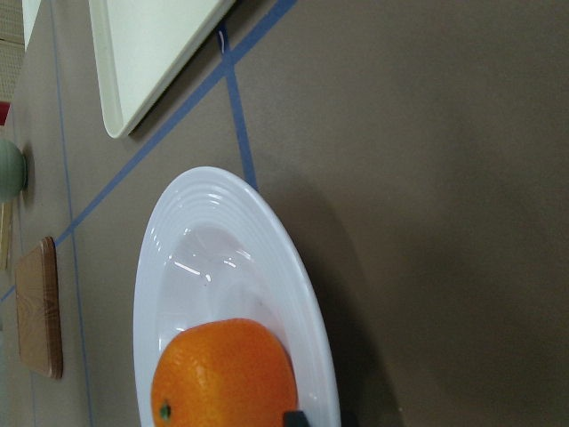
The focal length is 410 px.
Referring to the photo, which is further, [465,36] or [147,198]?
[147,198]

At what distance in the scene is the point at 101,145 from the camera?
1.478 feet

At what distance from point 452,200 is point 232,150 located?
14.8cm

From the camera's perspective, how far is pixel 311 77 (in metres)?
0.20

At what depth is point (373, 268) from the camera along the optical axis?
0.18m

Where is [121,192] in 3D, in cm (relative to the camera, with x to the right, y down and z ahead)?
(-16.3, -1.9, 40.8)

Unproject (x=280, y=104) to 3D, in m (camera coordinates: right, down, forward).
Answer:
(-0.003, -0.058, 0.222)

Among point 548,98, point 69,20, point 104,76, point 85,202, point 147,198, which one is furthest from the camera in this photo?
point 69,20

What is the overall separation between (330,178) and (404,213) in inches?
1.72

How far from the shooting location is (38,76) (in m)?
0.70

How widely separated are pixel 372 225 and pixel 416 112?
0.164ft

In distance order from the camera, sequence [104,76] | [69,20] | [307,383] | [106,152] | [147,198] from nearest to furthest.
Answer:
1. [307,383]
2. [147,198]
3. [104,76]
4. [106,152]
5. [69,20]

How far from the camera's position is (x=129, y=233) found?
0.39 metres

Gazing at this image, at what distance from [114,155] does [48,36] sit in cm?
35.7

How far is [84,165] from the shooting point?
50.1cm

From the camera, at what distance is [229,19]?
0.842 ft

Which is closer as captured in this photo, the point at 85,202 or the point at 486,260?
the point at 486,260

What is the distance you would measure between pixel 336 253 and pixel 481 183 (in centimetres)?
7.4

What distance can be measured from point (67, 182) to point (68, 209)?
3.7 centimetres

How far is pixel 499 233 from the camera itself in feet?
0.45

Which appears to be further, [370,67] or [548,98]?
[370,67]

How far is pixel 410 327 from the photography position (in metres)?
0.17

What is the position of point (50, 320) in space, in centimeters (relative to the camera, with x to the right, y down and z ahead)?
(-35.4, 16.3, 61.7)
